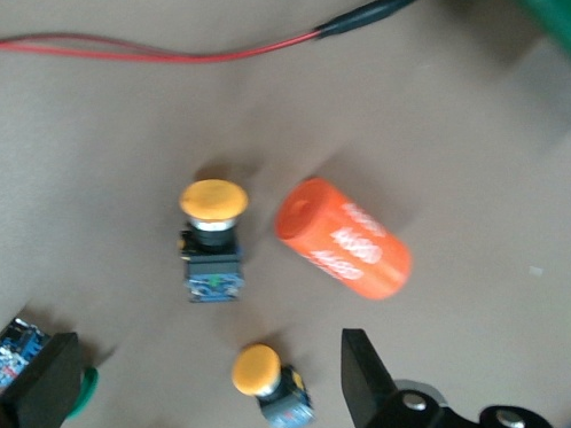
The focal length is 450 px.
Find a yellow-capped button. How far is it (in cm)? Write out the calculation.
Pixel: (210, 199)
Endpoints: (180, 200), (248, 200)
Apparent size = 248 − 180 = 68 px
Physical size ≈ 4.0 cm
Distance = focal length × physical size / apparent size = 450 × 4.0 / 68 = 26.5 cm
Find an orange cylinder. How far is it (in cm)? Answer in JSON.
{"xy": [320, 222], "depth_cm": 25.4}
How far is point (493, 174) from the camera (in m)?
0.303
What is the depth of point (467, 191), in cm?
30.7
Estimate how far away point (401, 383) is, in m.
0.392
